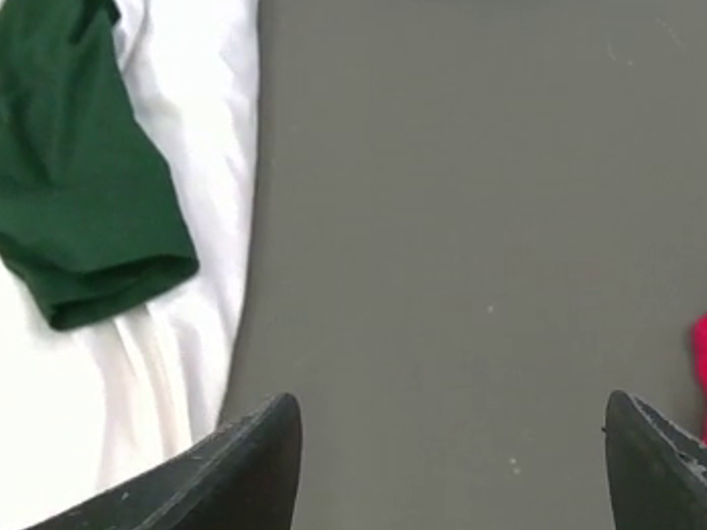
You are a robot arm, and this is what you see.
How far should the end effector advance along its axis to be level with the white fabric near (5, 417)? 110 millimeters from the fingertips.
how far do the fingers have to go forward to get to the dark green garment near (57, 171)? Close to 227 millimeters.
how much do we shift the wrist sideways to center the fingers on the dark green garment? Probably 204 millimeters left.
